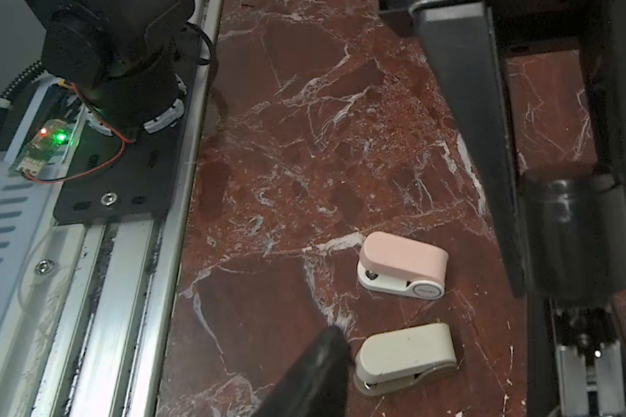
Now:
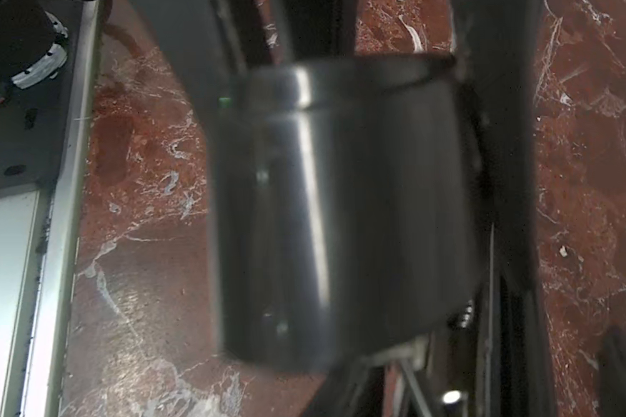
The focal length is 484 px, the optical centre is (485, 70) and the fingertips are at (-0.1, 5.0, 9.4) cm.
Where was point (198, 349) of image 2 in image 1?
[269, 372]
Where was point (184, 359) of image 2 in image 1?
[258, 379]
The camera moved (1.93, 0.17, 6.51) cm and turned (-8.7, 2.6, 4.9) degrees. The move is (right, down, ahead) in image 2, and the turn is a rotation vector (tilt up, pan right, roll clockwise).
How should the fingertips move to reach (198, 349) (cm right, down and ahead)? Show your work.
In image 1: (269, 372)
Lens distortion: small
Corrected for the turn = (269, 372) rotated by (8.7, -2.6, -4.9) degrees = (283, 299)
Disparity in x = 283 - 198 = 85 px
Pixels from centre = 283 - 485 = -202 px
Depth = (focal length * move right - pixels from centre * move ahead) / disparity = (484 * 1.93 - (-202) * 6.51) / 85 = (934.12 - (-1315.02)) / 85 = 2249.14 / 85 = 26.5 cm
Right of the camera ~ -15.7 cm
Down from the camera ~ 14.3 cm
Offset = (right, down, depth) - fingertips = (-15.7, 14.3, 26.5) - (-0.1, 5.0, 9.4) = (-15.6, 9.3, 17.1) cm
Between the fingers? no
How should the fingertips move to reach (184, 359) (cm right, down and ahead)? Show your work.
In image 1: (258, 379)
Lens distortion: small
Corrected for the turn = (258, 379) rotated by (8.7, -2.6, -4.9) degrees = (273, 306)
Disparity in x = 273 - 184 = 89 px
Pixels from centre = 273 - 485 = -212 px
Depth = (focal length * move right - pixels from centre * move ahead) / disparity = (484 * 1.93 - (-212) * 6.51) / 89 = (934.12 - (-1380.12)) / 89 = 2314.24 / 89 = 26.0 cm
Right of the camera ~ -16.2 cm
Down from the camera ~ 14.6 cm
Offset = (right, down, depth) - fingertips = (-16.2, 14.6, 26.0) - (-0.1, 5.0, 9.4) = (-16.1, 9.6, 16.6) cm
Between the fingers? no
